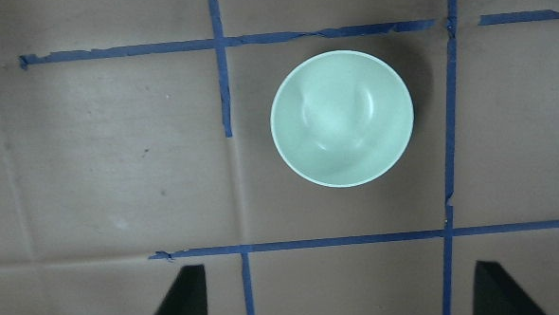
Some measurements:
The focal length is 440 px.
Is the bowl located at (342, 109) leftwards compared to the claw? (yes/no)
no

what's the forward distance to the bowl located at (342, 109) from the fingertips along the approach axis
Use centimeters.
The bowl located at (342, 109): 28.3 cm.

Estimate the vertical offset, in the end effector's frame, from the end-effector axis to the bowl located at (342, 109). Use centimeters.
It's 3.8 cm up.

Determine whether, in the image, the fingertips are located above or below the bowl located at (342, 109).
The fingertips appear below the bowl located at (342, 109) in the image.

